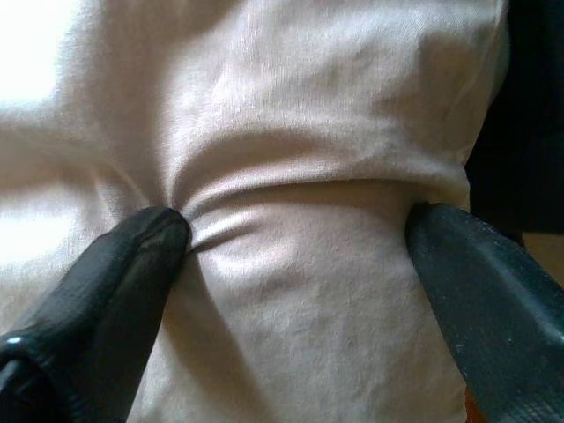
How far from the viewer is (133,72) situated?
89mm

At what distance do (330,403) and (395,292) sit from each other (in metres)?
0.033

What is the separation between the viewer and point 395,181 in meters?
0.092

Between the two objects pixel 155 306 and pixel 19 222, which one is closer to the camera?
pixel 155 306

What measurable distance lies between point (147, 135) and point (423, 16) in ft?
0.248

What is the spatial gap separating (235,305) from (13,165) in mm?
75

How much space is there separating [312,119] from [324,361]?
0.062 meters

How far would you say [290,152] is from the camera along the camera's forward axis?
3.45 inches

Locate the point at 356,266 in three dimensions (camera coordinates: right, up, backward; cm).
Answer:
(2.0, -1.5, -9.1)

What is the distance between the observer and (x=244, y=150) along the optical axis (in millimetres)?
89

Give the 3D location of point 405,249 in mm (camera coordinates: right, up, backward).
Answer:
(34, -11, -95)

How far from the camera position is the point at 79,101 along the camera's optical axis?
86 mm

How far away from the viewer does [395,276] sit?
92 millimetres

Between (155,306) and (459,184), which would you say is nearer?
(155,306)

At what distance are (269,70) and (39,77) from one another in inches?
2.18

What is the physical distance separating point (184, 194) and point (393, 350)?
0.070 m

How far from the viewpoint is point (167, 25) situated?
0.284ft

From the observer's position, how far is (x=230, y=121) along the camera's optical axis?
0.286 ft

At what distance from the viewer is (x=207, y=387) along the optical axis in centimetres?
9.6

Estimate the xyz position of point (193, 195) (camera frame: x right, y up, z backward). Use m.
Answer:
(-0.023, 0.003, -0.096)
